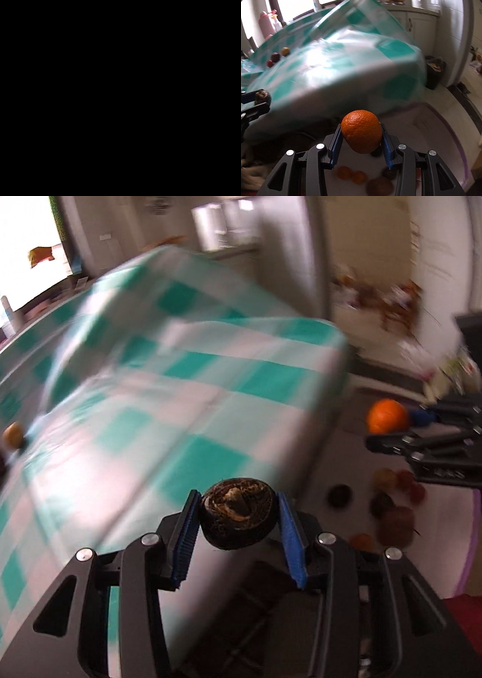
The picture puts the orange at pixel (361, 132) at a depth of 3 inches.
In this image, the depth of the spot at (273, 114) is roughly 5 inches.
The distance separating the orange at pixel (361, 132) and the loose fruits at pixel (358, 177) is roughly 8 inches.
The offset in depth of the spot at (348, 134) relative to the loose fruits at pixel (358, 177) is -4 inches.
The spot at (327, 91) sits 5 inches from the camera.
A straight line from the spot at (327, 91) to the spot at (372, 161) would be 9 inches long.
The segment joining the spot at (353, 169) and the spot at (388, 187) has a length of 5 inches.
